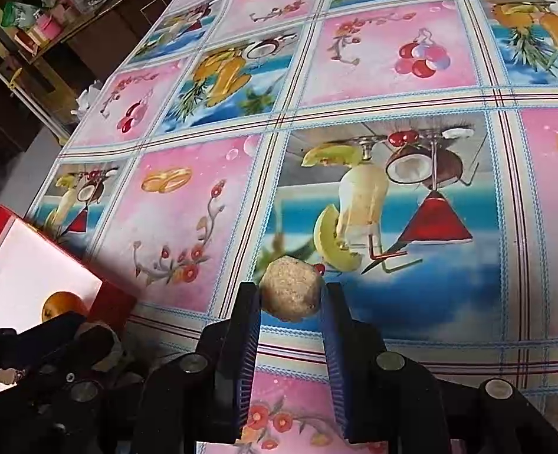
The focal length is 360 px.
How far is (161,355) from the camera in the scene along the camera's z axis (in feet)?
0.619

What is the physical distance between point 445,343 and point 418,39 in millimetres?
216

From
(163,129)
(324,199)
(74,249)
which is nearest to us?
(324,199)

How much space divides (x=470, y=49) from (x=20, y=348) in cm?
33.1

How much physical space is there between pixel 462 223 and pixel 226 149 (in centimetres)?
16.7

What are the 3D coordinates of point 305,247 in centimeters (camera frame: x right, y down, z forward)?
(1.3, 1.0, 18.7)

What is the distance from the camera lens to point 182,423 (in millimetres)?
60

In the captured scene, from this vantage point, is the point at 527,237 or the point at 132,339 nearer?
the point at 527,237

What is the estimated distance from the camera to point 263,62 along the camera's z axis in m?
0.300

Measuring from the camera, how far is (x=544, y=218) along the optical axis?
13.3 cm

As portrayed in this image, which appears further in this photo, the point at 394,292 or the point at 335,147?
the point at 335,147

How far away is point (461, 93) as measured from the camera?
7.51 inches

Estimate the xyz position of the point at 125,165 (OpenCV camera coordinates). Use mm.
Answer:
(-140, -55, 308)

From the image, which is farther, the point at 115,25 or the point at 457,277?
the point at 115,25

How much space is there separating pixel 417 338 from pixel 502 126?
12.4 cm

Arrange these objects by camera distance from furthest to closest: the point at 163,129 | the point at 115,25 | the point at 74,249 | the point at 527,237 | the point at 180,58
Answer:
the point at 115,25, the point at 180,58, the point at 163,129, the point at 74,249, the point at 527,237

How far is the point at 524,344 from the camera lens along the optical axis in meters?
0.116

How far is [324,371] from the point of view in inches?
5.88

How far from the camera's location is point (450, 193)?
165mm

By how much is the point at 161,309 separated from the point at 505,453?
0.194 m

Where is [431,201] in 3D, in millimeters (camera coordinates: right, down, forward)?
(75, -12, 168)

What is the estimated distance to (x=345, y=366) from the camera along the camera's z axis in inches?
3.12
